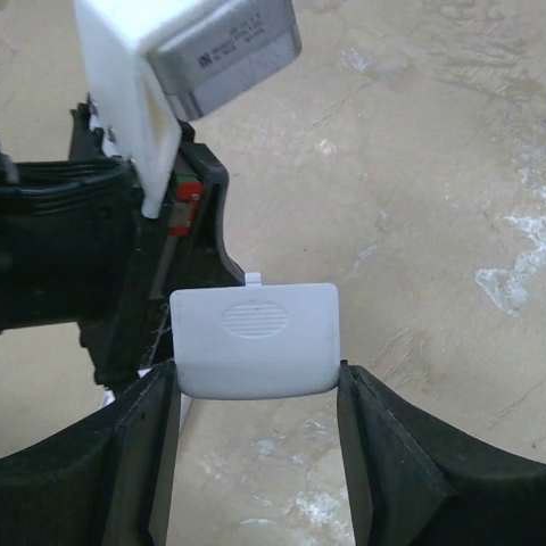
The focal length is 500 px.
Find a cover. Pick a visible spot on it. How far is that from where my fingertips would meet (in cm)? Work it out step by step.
Where the fingertips would meet: pixel (260, 367), depth ≈ 14.8 cm
Cover: pixel (256, 339), depth ≈ 13.9 cm
Ahead = object depth − fingertip depth = 13.9 − 14.8 = -0.9 cm
Right of the fingertips ≈ -0.1 cm
Down from the fingertips ≈ -0.9 cm
Total distance = √(ahead² + right² + down²) = √((-0.9)² + (-0.1)² + (-0.9)²) = 1.3 cm
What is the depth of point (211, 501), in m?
0.304
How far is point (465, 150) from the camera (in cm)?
29.9
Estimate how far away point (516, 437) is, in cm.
26.7
